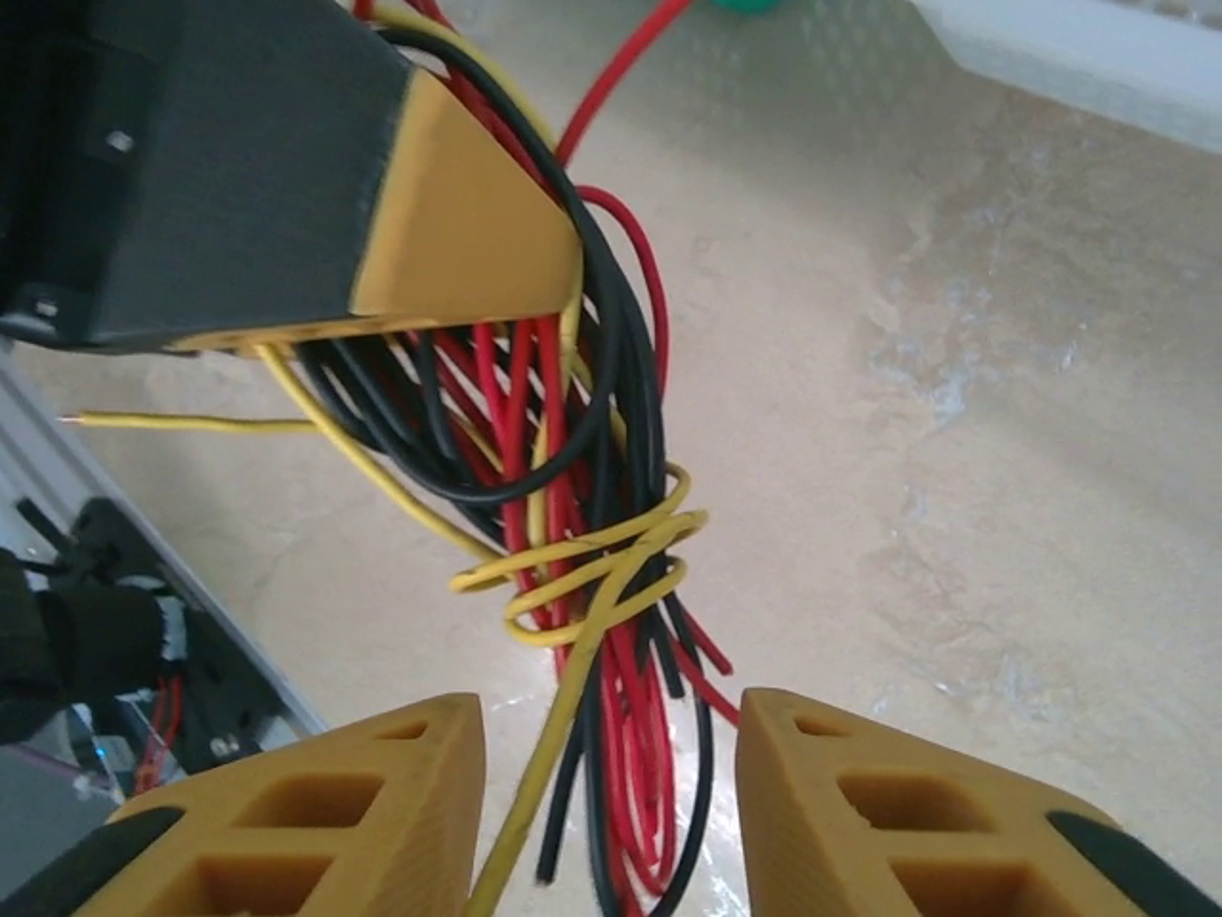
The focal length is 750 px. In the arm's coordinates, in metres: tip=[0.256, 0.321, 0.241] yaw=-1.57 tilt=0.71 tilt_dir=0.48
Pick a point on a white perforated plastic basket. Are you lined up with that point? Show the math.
White perforated plastic basket: pixel (1135, 62)
Where the gripper would land if lowered straight down: (822, 617)
Error right in the picture ≈ 0.094 m
Error up in the picture ≈ 0.144 m
Picture right, in the arm's axes = (cos(yaw), sin(yaw)) = (cos(-1.57), sin(-1.57)) = (0.001, -1.000)
Picture up, in the arm's axes = (-sin(yaw), cos(yaw)) = (1.000, 0.001)
Move = error right × picture right + error up × picture up = 0.094 × (0.001, -1.000) + 0.144 × (1.000, 0.001) = (0.144, -0.094) m
Goal = tip + move = (0.256, 0.321) + (0.144, -0.094) = (0.400, 0.227) m
Length of the move = √(0.144² + (-0.094)²) = 0.172 m
Lined up (within 0.02 m)? 0.172 ≥ 0.02, so no
